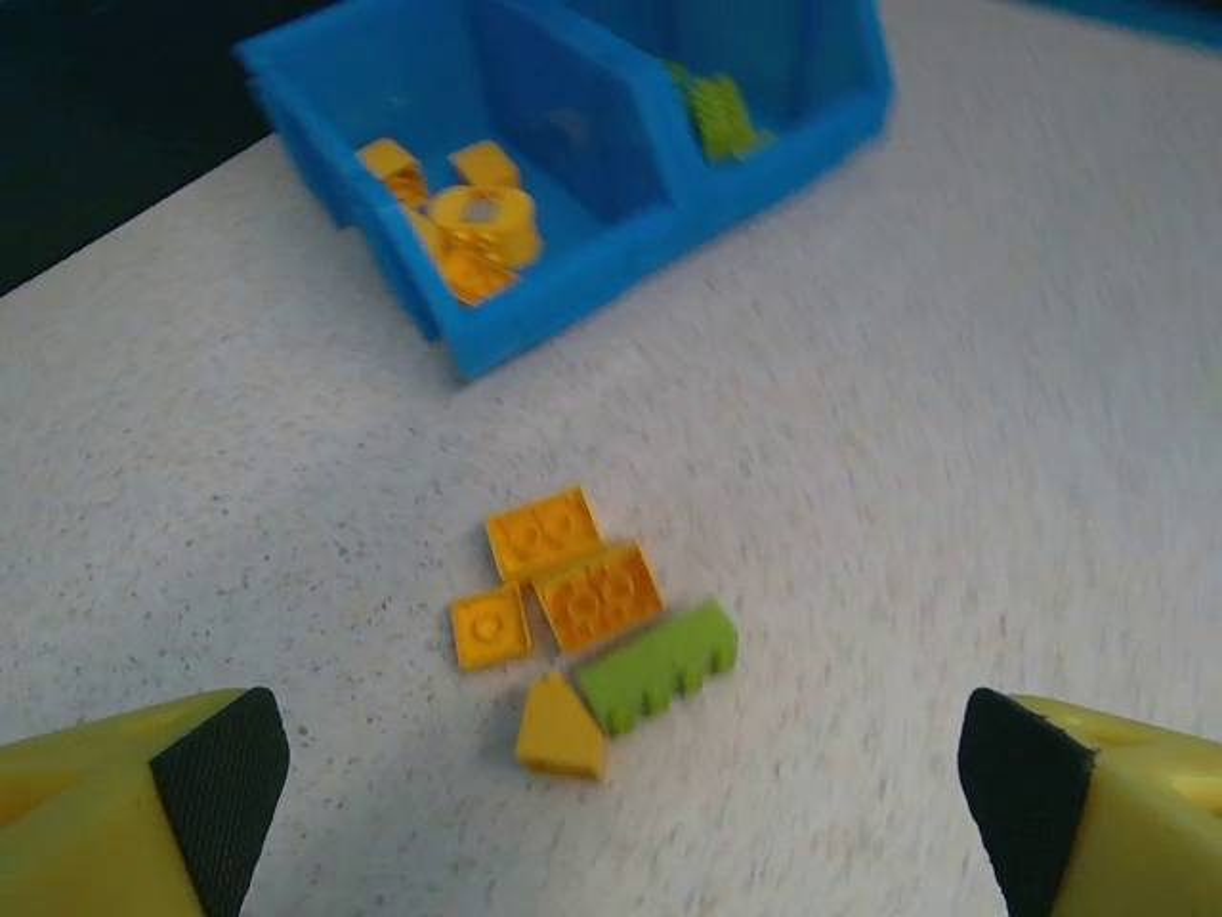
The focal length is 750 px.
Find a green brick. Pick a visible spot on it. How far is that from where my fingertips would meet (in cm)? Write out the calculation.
Where the fingertips would meet: at (621, 730), depth ≈ 9.3 cm
Green brick: at (634, 679), depth ≈ 28.4 cm
Ahead = object depth - fingertip depth = 28.4 - 9.3 = 19.1 cm
Right of the fingertips ≈ 0.8 cm
Down from the fingertips ≈ 5.0 cm
Distance = sqrt(ahead^2 + right^2 + down^2) = sqrt(19.1^2 + 0.8^2 + 5.0^2) = 19.8 cm
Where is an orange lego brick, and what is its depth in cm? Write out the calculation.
Pixel: (600, 597)
Opposite edges: (548, 620), (651, 576)
Size in the image = sqrt((651 - 548)^2 + (620 - 576)^2) = 112 px
Actual size ≈ 4.7 cm
Distance from the camera = focal length * actual size / size in the image = 750 * 4.7 / 112 = 31.5 cm
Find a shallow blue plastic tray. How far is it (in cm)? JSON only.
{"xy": [562, 81], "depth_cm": 42.9}
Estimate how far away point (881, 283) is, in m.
0.425
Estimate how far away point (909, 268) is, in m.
0.429
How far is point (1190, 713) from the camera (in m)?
0.285
